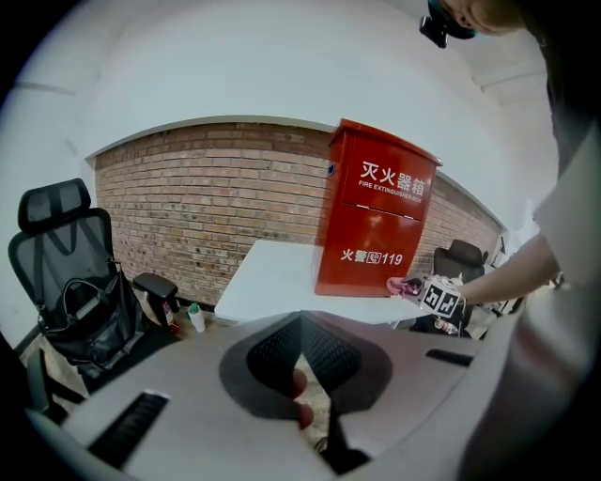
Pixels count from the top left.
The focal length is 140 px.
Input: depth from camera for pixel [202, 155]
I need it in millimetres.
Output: 702 mm.
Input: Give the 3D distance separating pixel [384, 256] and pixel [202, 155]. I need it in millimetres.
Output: 1092 mm.
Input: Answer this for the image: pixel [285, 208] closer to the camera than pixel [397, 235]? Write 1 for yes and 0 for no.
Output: 0
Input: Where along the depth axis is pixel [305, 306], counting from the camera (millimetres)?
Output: 414 mm.
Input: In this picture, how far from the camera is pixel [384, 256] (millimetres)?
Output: 414 mm.
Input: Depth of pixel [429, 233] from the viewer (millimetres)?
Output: 972 mm.
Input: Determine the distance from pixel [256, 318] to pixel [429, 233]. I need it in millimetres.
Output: 1413 mm.
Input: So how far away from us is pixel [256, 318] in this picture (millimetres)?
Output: 348 mm.
